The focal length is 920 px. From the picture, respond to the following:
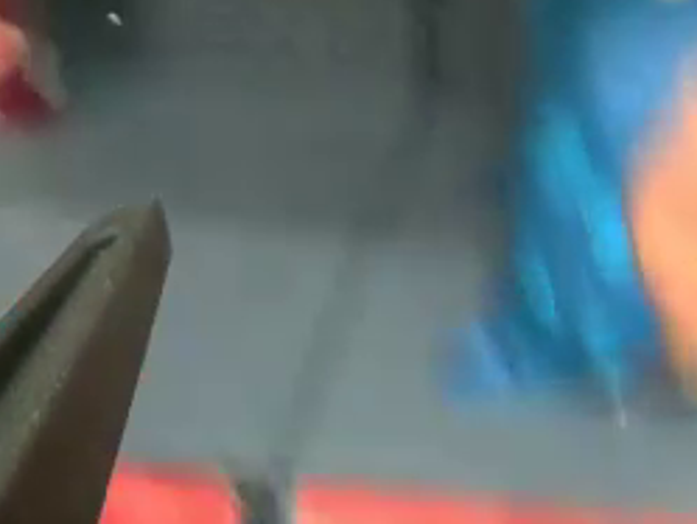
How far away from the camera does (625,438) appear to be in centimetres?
28.4

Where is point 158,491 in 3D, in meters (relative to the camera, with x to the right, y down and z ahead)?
(-0.059, 0.074, 0.303)

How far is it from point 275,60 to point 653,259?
316mm

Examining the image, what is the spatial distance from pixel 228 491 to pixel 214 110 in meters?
0.25

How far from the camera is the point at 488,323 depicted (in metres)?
0.33

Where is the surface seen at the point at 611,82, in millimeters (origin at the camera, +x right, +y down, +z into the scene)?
(80, -54, 271)

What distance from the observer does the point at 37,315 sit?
0.332 feet

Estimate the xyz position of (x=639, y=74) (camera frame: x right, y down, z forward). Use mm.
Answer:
(87, -56, 265)

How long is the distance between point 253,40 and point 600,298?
332 millimetres

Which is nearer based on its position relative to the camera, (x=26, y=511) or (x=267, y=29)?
(x=26, y=511)

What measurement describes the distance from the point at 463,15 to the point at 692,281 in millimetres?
285

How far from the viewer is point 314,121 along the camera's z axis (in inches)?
18.72

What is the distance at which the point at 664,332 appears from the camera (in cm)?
27.5

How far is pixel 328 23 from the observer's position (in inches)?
21.01

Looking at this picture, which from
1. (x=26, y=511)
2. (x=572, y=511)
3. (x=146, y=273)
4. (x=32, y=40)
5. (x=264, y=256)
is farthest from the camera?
(x=32, y=40)

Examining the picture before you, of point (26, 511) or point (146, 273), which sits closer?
point (26, 511)

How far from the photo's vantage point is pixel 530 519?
269 millimetres

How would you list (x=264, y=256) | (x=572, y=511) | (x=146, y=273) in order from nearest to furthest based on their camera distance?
(x=146, y=273), (x=572, y=511), (x=264, y=256)

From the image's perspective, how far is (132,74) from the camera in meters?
0.53

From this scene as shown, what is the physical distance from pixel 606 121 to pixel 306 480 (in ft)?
0.47

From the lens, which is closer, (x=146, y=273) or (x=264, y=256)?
(x=146, y=273)

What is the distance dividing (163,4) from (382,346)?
1.003 feet

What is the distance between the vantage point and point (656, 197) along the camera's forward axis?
26.8cm
